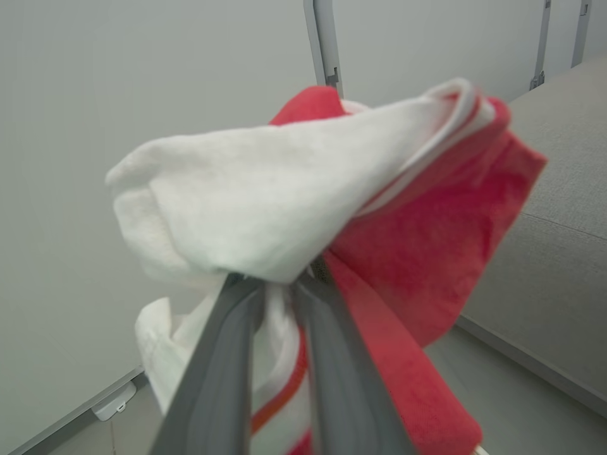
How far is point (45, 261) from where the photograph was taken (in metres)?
0.491

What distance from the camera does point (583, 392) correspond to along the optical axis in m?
0.429

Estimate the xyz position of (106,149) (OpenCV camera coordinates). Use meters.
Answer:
(-0.330, -0.131, 0.492)

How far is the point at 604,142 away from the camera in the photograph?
44.6cm

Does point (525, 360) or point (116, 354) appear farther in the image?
point (116, 354)

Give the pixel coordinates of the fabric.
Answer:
(274, 195)

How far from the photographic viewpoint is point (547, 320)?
42.4 cm

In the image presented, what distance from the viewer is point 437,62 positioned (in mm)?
929

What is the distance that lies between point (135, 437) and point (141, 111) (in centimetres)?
64.9

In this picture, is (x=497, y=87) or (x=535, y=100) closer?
(x=535, y=100)

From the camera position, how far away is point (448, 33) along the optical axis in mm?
910

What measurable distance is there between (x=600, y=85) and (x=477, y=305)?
52.6cm

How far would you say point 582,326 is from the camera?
38.7 centimetres

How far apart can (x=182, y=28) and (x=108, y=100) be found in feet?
0.579

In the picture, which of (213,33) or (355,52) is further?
(355,52)

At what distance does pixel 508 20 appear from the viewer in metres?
1.072

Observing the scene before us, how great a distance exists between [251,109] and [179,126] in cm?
15.4

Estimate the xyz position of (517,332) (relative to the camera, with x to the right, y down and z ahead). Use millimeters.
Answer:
(322, 157, 475)
